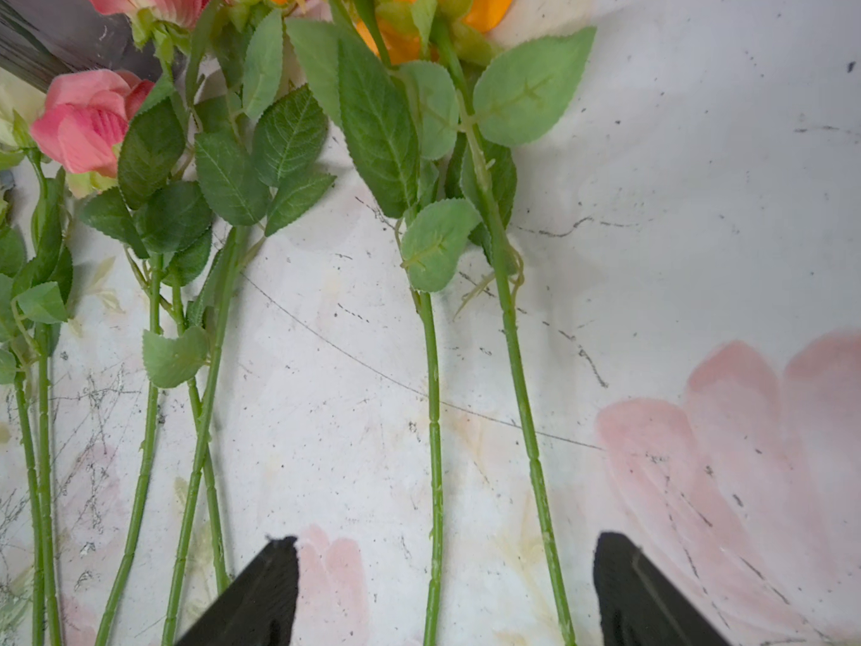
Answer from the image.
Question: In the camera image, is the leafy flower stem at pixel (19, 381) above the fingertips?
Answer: Yes.

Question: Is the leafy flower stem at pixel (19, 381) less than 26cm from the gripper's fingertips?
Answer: No.

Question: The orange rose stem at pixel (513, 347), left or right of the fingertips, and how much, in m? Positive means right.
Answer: 0.027

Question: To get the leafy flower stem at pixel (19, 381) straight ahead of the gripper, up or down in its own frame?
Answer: down

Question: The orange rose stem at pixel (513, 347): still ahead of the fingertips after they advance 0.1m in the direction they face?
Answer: No.

